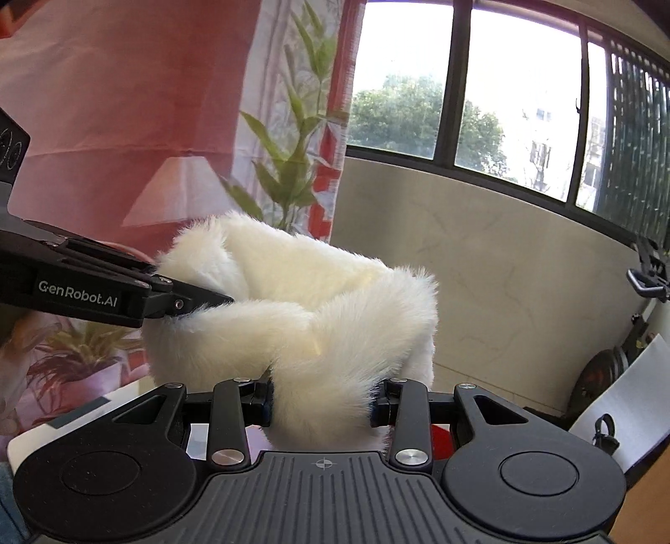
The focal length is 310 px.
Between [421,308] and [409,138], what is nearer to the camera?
[421,308]

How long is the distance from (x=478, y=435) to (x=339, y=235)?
5.818ft

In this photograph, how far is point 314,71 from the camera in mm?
619

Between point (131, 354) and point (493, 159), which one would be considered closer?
point (131, 354)

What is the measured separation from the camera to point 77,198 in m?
0.346

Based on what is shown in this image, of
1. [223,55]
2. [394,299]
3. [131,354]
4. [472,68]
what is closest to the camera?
[394,299]

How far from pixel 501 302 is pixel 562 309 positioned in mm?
351

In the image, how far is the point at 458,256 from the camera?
1.482 meters

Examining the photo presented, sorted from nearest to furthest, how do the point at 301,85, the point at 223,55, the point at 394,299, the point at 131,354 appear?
the point at 394,299
the point at 223,55
the point at 131,354
the point at 301,85

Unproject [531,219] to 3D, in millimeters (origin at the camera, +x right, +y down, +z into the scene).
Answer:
(1019, -354, 1231)

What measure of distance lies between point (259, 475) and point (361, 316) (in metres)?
0.079

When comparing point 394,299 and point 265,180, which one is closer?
point 394,299

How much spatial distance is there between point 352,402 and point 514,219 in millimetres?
1551

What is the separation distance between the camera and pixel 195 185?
52.0cm

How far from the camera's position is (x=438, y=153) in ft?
4.901

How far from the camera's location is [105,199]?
389 mm

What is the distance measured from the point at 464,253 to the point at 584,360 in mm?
931

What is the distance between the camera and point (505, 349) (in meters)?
1.464

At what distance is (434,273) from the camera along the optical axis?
1.572m

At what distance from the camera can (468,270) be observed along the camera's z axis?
147.4 centimetres

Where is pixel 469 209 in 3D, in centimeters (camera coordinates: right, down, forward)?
(73.7, -40.8, 138.6)

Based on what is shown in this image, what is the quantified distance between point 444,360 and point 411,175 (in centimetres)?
104.9

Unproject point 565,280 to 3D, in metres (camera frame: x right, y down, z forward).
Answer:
(1.217, -0.056, 1.206)
